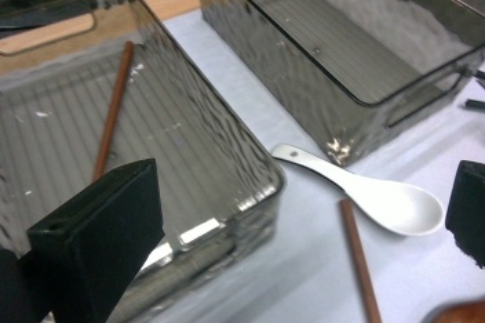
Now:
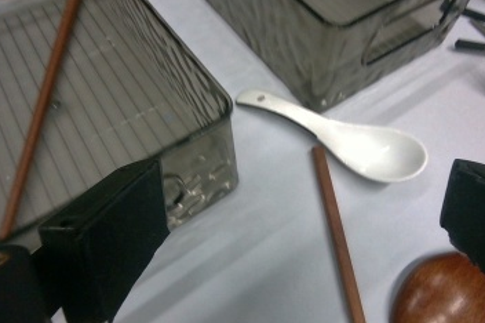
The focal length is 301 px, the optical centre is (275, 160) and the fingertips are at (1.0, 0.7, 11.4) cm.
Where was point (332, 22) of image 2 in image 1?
[364, 103]
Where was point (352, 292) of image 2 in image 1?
out of view
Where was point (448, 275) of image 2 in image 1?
out of view
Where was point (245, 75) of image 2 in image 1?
[278, 129]
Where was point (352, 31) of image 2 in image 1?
[379, 108]
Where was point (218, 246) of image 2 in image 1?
[259, 290]
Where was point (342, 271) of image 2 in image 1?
[370, 317]
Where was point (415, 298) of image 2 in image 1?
out of view
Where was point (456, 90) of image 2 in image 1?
[467, 146]
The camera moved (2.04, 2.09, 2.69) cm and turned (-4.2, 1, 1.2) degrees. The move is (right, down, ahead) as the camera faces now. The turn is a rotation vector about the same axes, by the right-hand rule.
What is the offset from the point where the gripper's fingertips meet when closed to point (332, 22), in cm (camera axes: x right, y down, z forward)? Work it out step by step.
In image 1: (364, 103)
Lens distortion: small
Corrected for the turn = (364, 103) rotated by (4.2, -1, -1.2) degrees = (358, 78)
Disparity in y = 78 - 22 = 56 px
Pixels from centre = 78 - 160 = -82 px
Depth = (focal length * move down - pixels from centre * move ahead) / disparity = (301 * 2.09 - (-82) * 2.69) / 56 = (629.09 - (-220.58)) / 56 = 849.67 / 56 = 15.2 cm
Right of the camera = (x - centre x) * depth / focal length = (332 - 275) * 15.2 / 301 = 2.9 cm
Down from the camera = (y - centre y) * depth / focal length = (22 - 160) * 15.2 / 301 = -7.0 cm
Offset = (right, down, depth) - fingertips = (2.9, -7.0, 15.2) - (1.0, 0.7, 11.4) = (1.9, -7.7, 3.8) cm
Between the fingers? no
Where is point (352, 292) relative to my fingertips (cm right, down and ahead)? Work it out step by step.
In image 1: out of view, so can't triangulate
Estimated depth ≈ 16.0 cm
Right of the camera = (x - centre x) * depth / focal length = (352 - 275) * 16.0 / 301 = 4.1 cm
Down from the camera = (y - centre y) * depth / focal length = (292 - 160) * 16.0 / 301 = 7.0 cm
Offset = (right, down, depth) - fingertips = (4.1, 7.0, 16.0) - (1.0, 0.7, 11.4) = (3.1, 6.3, 4.6) cm
Between the fingers? no
